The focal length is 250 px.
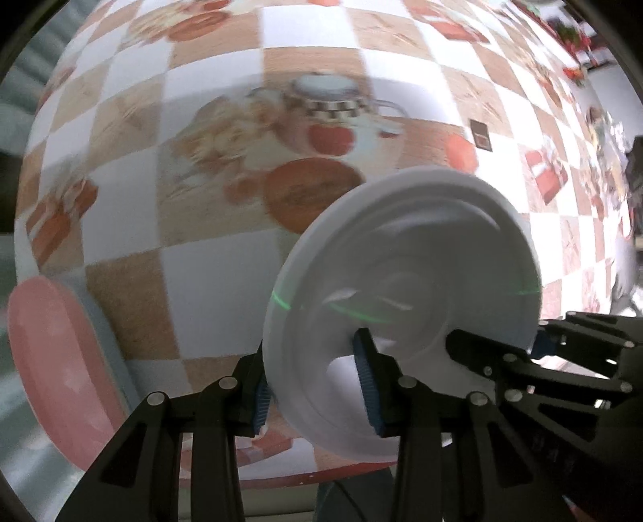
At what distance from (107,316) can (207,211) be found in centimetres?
9.7

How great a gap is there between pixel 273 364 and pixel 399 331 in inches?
2.96

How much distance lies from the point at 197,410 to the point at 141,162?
134 mm

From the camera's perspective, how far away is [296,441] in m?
0.132

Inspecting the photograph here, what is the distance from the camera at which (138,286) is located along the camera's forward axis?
0.114 metres

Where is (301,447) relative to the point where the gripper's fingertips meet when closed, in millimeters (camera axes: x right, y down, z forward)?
(-9, 82, 2)

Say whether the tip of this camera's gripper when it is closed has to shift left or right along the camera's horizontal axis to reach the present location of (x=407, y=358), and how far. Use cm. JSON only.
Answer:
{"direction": "right", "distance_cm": 5.2}

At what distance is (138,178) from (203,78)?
0.243ft

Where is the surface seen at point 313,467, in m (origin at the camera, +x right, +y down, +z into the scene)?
(-0.002, 0.140, 0.135)

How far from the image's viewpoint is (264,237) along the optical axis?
12.1 cm

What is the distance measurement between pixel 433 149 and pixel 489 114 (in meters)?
0.083

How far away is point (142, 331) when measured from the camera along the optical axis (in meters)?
0.116

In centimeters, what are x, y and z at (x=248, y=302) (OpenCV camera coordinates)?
(-3.5, 1.6, 12.3)

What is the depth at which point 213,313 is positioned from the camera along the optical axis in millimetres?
121

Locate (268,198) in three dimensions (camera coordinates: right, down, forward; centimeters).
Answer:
(-2.4, -3.7, 11.9)

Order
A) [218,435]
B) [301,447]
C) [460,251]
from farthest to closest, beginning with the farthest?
[301,447] > [460,251] > [218,435]

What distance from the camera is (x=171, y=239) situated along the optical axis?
11.5 cm

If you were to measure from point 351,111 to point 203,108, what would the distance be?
0.281ft

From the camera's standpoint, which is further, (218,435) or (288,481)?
(288,481)

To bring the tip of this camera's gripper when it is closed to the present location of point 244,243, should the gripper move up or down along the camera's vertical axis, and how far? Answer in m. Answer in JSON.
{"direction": "up", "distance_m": 0.049}

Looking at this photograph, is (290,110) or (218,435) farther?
(290,110)

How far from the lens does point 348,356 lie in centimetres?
12.3

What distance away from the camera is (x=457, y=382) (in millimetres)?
108

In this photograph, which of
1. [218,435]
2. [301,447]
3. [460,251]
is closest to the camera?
[218,435]

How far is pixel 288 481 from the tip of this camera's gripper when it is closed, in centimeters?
12.5

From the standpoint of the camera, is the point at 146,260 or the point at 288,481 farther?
the point at 288,481

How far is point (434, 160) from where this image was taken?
12.6 cm
